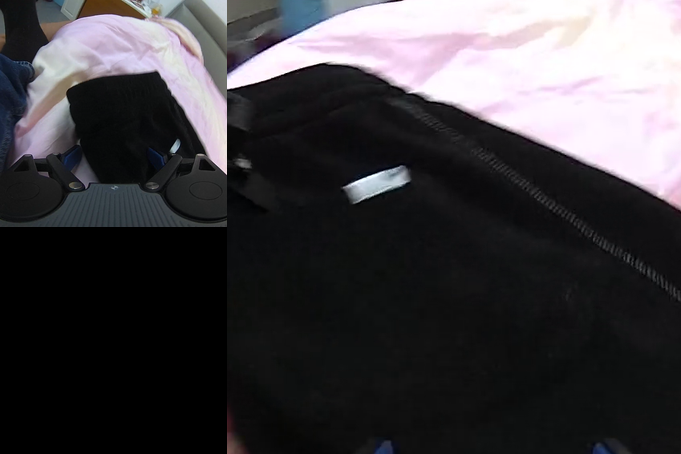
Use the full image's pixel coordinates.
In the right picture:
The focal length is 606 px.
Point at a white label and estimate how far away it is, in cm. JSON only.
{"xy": [378, 186], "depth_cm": 30.6}
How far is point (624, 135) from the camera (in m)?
0.398
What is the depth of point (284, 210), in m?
0.291
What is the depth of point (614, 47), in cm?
53.2
